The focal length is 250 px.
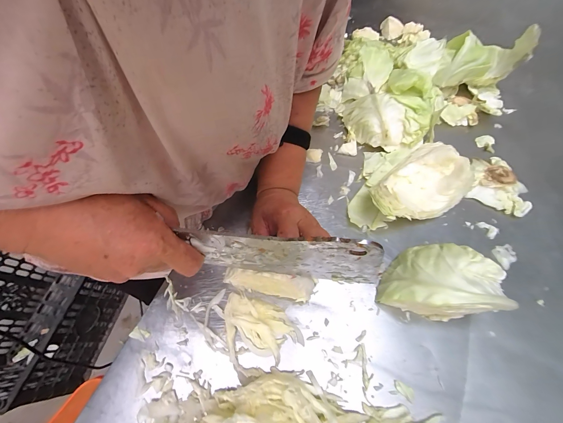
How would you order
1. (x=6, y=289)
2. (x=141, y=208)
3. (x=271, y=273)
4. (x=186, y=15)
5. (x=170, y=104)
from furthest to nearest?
(x=6, y=289)
(x=271, y=273)
(x=141, y=208)
(x=170, y=104)
(x=186, y=15)

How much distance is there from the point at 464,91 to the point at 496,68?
100mm

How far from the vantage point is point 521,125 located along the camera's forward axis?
1.724ft

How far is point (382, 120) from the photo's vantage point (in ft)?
1.292

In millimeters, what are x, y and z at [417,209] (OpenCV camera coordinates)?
(180, -3, 333)

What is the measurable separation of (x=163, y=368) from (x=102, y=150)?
9.90 inches

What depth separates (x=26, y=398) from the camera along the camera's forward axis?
72.6 cm

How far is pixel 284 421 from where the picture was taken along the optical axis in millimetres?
243

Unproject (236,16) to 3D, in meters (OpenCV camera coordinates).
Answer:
(-0.025, -0.107, 0.139)

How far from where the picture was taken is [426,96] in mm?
407

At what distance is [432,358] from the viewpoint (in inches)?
11.47

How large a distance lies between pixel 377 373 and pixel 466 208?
0.890 feet

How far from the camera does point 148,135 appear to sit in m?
0.173

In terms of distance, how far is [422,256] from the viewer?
0.302 metres

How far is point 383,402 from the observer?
0.884 ft

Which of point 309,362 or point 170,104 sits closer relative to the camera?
point 170,104

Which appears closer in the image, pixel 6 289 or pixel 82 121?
pixel 82 121

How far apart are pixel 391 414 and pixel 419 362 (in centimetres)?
6.6

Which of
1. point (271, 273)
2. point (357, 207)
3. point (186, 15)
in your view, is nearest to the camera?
point (186, 15)

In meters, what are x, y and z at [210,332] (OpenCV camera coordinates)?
(-0.082, 0.139, 0.291)

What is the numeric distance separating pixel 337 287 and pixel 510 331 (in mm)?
210

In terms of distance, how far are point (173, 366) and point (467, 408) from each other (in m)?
0.323

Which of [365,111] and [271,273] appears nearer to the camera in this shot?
[271,273]
